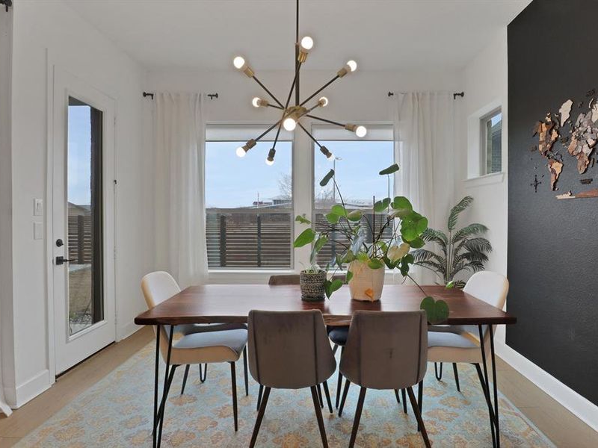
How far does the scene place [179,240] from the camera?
3.93m

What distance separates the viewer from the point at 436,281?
3806 mm

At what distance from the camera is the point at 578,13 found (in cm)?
213

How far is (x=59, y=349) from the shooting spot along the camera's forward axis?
2.69 m

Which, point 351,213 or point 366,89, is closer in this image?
point 351,213

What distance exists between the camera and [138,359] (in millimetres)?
3018

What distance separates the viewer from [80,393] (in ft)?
8.01

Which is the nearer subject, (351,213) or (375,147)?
(351,213)

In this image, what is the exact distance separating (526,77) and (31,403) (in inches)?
165

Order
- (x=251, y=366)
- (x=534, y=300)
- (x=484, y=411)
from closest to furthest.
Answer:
(x=251, y=366), (x=484, y=411), (x=534, y=300)

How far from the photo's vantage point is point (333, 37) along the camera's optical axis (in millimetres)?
3198

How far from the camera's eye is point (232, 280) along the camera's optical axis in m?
4.08

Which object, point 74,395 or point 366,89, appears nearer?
point 74,395

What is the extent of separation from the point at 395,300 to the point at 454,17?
2.42 m

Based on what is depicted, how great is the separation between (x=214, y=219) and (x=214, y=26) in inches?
80.6

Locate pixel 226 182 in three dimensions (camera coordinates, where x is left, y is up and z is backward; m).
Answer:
(0.85, 0.49, -4.21)

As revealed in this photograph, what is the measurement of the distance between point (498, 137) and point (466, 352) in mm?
2334

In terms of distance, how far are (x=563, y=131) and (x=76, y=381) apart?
150 inches

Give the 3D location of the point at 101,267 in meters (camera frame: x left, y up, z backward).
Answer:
(1.78, -0.40, -3.27)

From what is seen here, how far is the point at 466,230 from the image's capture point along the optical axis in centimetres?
335

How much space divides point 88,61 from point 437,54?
10.6 ft

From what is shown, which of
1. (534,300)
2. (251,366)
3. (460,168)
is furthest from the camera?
(460,168)

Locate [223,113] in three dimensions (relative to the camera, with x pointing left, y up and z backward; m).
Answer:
(0.85, 1.25, -4.03)
